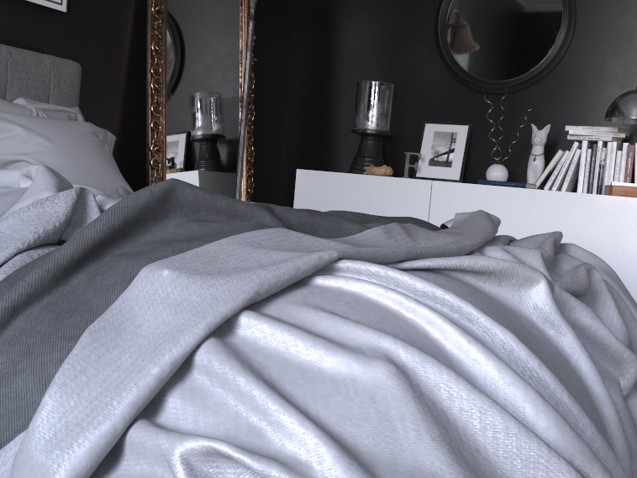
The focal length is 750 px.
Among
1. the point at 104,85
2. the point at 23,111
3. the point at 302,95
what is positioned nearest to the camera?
the point at 23,111

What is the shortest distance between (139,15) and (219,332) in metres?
3.44

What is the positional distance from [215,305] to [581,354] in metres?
0.88

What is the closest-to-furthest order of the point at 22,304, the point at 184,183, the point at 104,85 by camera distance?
the point at 22,304, the point at 184,183, the point at 104,85

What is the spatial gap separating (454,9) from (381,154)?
3.54 feet

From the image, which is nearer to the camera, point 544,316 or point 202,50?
point 544,316

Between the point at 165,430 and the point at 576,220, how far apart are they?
11.1 feet

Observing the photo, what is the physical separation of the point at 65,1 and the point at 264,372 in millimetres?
3154

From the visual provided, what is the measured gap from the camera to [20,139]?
2.80 meters

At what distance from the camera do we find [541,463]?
1019mm

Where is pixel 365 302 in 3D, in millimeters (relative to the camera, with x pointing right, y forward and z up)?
(77, 1226, -105)

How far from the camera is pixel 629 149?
4.04 metres

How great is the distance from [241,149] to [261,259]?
2.73 m

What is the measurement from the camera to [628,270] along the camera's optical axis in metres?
3.79

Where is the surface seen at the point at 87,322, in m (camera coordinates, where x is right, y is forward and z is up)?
(-0.36, 1.19, -0.13)

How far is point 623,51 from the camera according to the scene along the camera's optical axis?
4.37 metres

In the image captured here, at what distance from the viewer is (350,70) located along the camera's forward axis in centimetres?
528

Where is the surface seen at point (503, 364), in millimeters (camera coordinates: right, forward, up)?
(288, 1146, -194)

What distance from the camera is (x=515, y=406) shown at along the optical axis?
112cm

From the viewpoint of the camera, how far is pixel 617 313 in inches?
78.9

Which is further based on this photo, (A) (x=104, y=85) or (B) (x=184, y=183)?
(A) (x=104, y=85)

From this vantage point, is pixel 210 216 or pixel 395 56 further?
pixel 395 56

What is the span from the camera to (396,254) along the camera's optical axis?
60.1 inches
